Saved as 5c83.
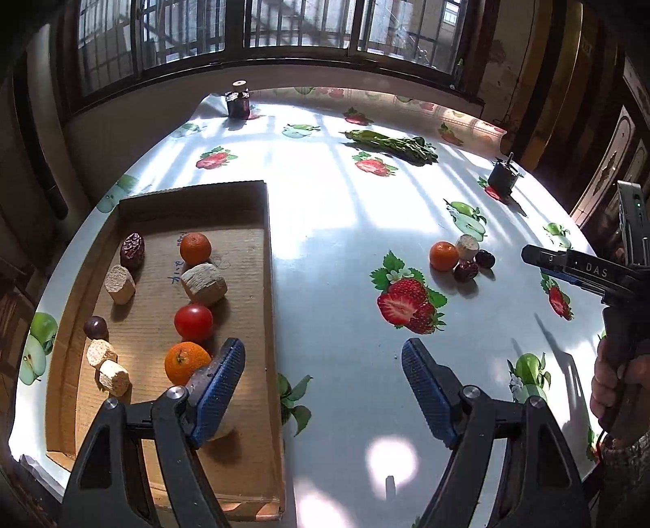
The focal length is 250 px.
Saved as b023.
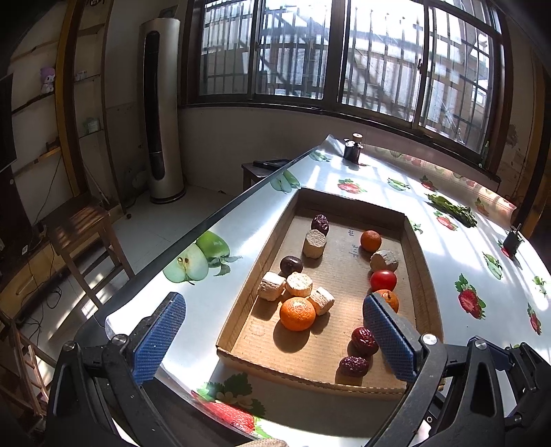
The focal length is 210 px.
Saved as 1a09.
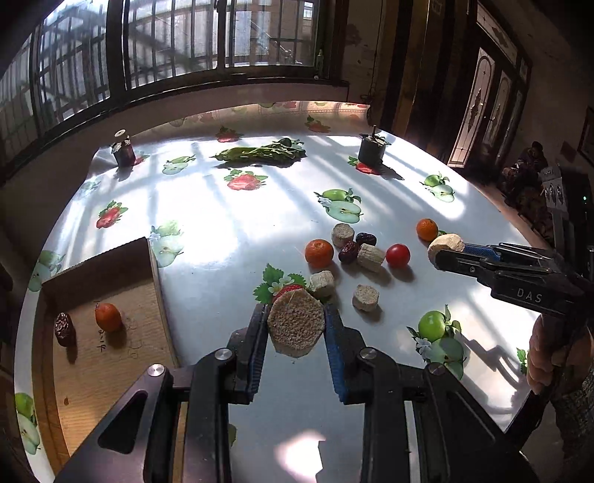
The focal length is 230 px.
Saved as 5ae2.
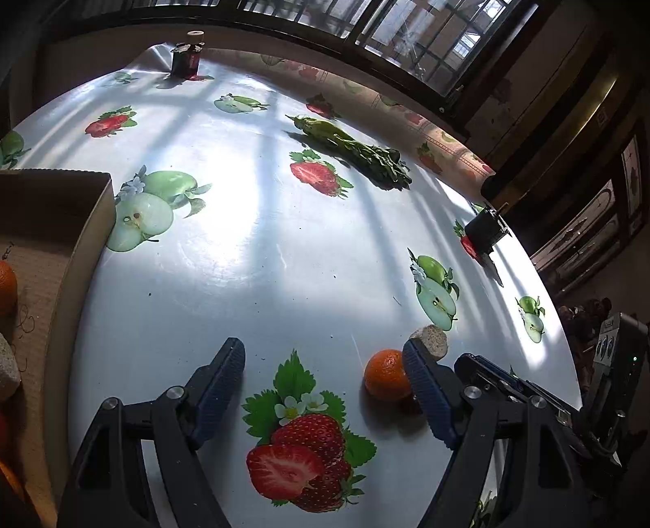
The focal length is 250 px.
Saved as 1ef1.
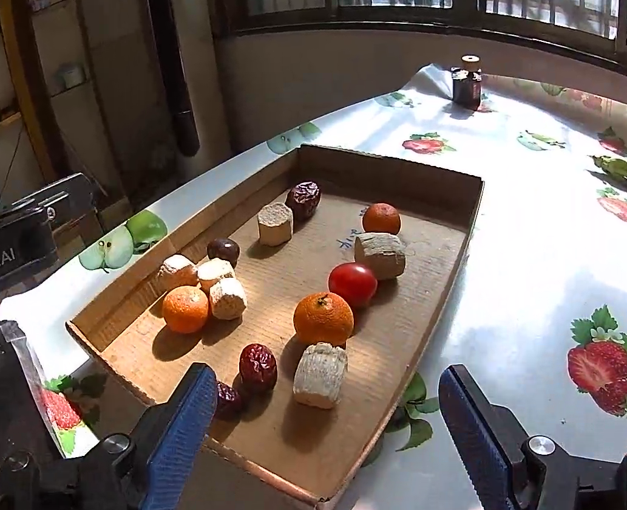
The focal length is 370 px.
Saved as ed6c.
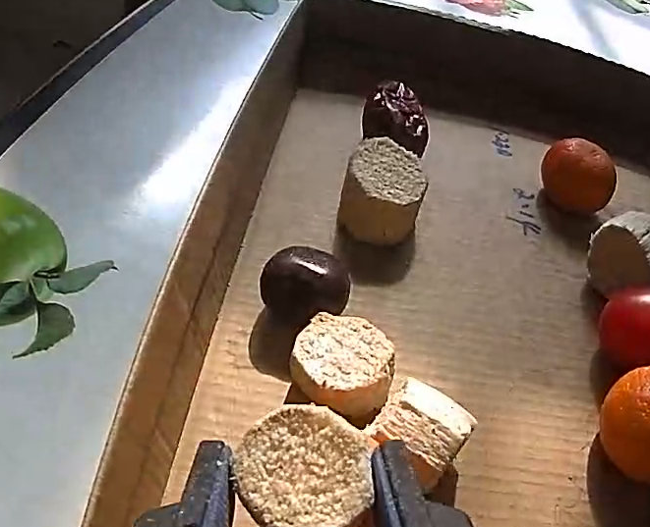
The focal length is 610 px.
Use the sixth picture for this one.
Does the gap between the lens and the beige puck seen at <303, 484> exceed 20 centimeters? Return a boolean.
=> False
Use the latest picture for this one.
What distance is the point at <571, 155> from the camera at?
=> 21.9 centimeters from the camera.
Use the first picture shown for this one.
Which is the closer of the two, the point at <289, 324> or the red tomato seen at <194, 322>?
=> It's the red tomato seen at <194, 322>.
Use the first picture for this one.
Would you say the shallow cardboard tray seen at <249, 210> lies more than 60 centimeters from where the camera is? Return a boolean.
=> False
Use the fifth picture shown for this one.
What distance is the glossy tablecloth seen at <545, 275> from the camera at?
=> The glossy tablecloth seen at <545, 275> sits about 24.8 centimeters away.
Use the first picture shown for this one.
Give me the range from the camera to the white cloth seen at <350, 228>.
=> Depth: 26.7 centimeters.
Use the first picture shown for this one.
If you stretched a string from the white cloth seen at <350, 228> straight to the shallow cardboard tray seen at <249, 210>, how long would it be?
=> Looks like 11.3 centimeters.
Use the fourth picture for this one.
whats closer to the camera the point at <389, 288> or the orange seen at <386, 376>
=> The closer one is the orange seen at <386, 376>.
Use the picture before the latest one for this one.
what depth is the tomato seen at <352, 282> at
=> The camera is 22.4 centimeters from the tomato seen at <352, 282>.
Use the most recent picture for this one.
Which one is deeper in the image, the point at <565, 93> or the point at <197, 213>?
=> The point at <565, 93> sits farther back.
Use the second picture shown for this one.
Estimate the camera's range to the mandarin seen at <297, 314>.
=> It's roughly 17.3 centimeters from the lens.
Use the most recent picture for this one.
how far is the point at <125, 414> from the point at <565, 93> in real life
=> The distance is about 25.0 centimeters.
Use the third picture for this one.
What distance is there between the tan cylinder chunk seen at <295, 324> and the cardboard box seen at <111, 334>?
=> That's roughly 21.2 centimeters.
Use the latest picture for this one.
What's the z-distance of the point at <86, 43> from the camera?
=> It's 156.0 centimeters away.
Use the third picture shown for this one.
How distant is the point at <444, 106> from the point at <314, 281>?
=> I get 158.4 centimeters.
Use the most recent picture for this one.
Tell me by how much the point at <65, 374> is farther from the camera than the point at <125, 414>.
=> Looks like 3.9 centimeters.
